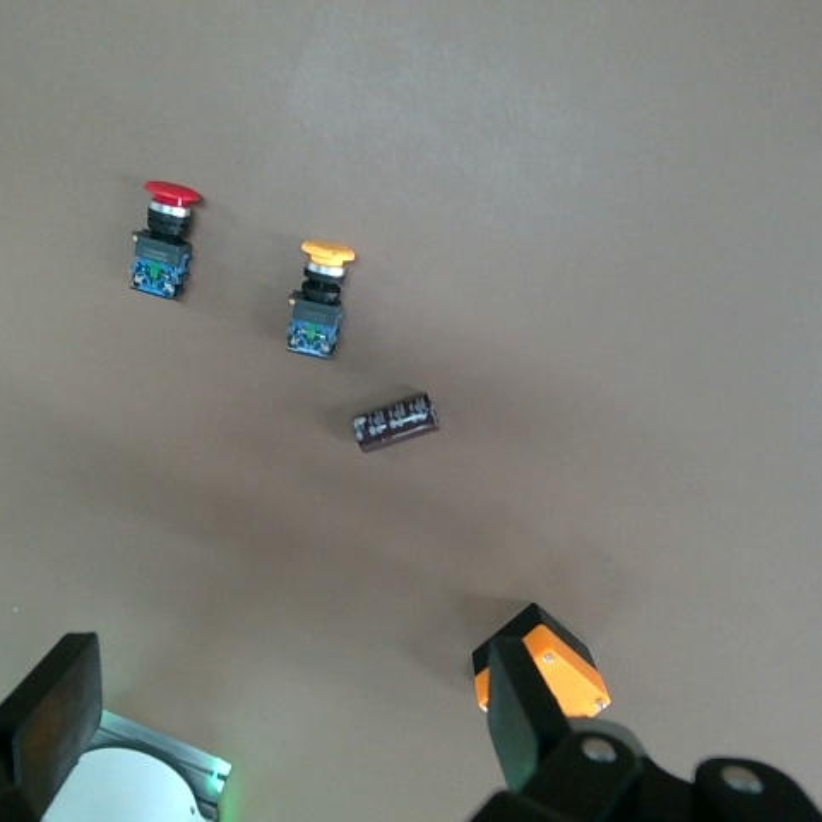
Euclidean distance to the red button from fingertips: 377mm
